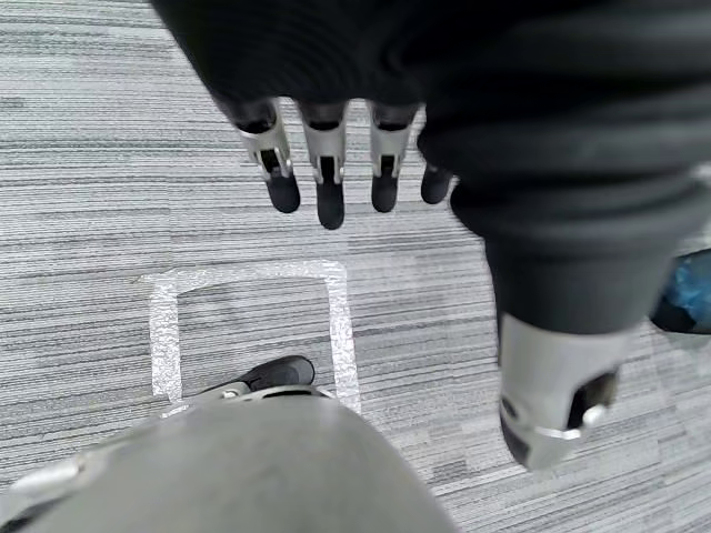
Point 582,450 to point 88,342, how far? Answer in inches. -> 35.9 in.
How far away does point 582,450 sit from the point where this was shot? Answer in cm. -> 68.5 cm.
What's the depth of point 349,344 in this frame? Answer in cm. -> 57.9 cm.
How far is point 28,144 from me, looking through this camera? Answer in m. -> 0.502 m.
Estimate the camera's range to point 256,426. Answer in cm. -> 15.9 cm.
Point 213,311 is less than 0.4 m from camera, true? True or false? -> False.
